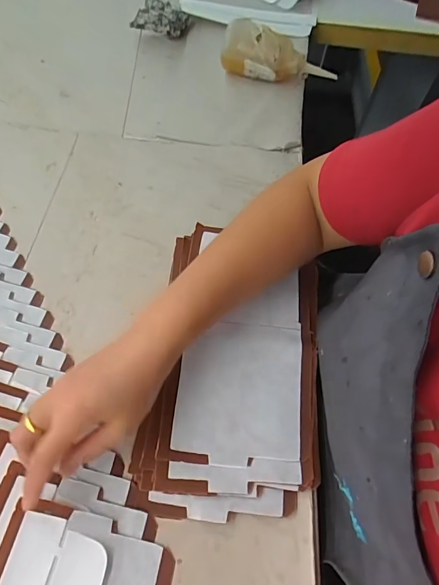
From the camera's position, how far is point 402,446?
0.193 meters

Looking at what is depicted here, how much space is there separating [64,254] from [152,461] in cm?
24.0

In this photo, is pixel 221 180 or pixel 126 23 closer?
pixel 221 180

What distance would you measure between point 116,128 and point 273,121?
210mm

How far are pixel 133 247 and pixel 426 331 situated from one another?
1.062ft

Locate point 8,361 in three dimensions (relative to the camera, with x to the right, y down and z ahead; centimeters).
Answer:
(-19.3, 6.3, 36.5)

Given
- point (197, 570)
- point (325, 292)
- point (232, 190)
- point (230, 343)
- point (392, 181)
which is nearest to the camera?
point (392, 181)

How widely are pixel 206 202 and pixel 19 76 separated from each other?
1.186 ft

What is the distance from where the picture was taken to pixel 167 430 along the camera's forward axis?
0.332 m

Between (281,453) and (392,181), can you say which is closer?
(392,181)

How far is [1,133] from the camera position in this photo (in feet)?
1.676

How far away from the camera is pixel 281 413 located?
13.50 inches

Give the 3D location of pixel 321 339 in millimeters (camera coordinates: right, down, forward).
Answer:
(83, 38, 325)

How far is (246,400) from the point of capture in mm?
348

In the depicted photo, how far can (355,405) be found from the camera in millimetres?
249

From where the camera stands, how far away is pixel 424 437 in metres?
0.212

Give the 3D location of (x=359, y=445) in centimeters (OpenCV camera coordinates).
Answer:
(8.5, 9.3, 24.4)

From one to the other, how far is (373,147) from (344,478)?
23.2cm

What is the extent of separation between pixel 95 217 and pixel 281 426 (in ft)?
1.004

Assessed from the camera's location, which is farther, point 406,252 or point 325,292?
point 325,292

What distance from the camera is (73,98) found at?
0.549 meters

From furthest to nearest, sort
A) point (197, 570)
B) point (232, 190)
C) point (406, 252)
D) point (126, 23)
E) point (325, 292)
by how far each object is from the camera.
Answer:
1. point (126, 23)
2. point (325, 292)
3. point (232, 190)
4. point (197, 570)
5. point (406, 252)

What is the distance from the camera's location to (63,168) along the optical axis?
0.493 meters
